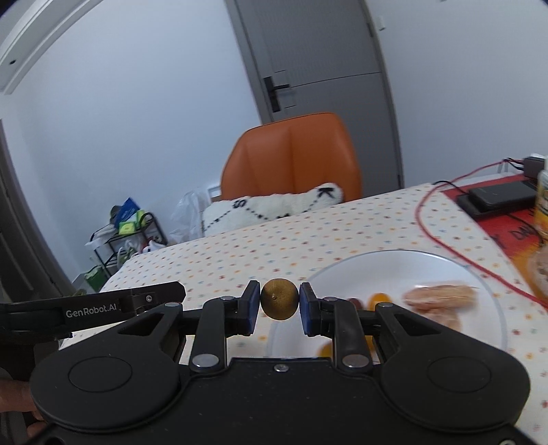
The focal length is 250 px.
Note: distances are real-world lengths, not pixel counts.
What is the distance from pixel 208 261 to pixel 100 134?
5.908 feet

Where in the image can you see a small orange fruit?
(377, 298)

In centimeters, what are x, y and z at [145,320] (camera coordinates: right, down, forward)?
(-4.7, 3.3, 7.6)

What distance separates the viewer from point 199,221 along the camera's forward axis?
1.564 meters

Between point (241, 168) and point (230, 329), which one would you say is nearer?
point (230, 329)

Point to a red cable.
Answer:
[436, 240]

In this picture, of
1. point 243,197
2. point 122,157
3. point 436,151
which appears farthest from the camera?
point 122,157

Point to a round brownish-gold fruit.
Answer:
(279, 304)

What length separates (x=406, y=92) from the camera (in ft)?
3.967

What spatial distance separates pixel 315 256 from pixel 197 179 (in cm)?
152.6

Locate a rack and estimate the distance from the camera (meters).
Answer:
(127,236), 1.636 meters

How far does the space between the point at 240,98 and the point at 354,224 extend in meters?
1.378

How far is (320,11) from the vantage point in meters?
1.173

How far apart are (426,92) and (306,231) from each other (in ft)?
3.658

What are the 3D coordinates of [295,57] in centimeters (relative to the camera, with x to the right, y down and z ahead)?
(8.8, -104.5, 133.1)

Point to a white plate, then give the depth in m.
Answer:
(404, 274), 0.250 m

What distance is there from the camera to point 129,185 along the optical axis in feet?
5.566

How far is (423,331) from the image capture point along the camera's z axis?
0.228ft

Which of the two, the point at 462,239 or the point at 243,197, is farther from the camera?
the point at 243,197

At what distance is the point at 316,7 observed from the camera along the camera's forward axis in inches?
45.68

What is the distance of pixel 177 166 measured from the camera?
1651 mm

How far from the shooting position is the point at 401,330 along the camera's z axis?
0.068 m
